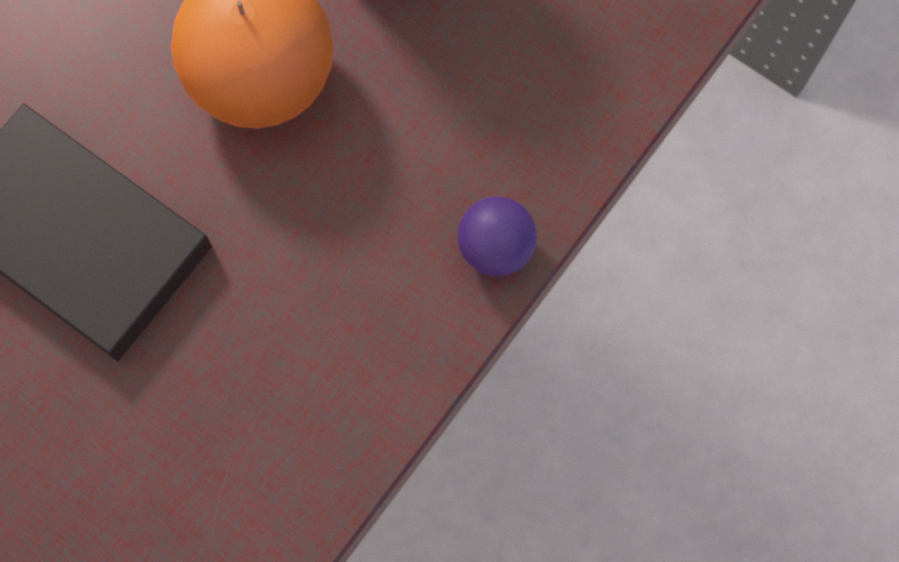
How far away from the viewer does the ball near (496, 236) sit in m? Use a full sentence. The ball near (496, 236) has a depth from the camera of 0.669 m.
Find out if the box near (87, 235) is farther than 1.1 m from the camera
Reply YES or NO. NO
Depth to pixel (532, 242), please. Use m. Use a full sentence. Relative to the camera, pixel (532, 242) sits at a depth of 0.680 m.
How far back from the lens is pixel (888, 485) in m? Use a full sentence. The camera sees pixel (888, 485) at a depth of 1.442 m.
Depth reading at pixel (745, 513) in m? Use a full sentence. From the lens, pixel (745, 513) is about 1.434 m away.
Now find how far the box near (87, 235) is from pixel (454, 66). Use m. Use a full sentence. The direct distance between pixel (454, 66) and the box near (87, 235) works out to 0.212 m.
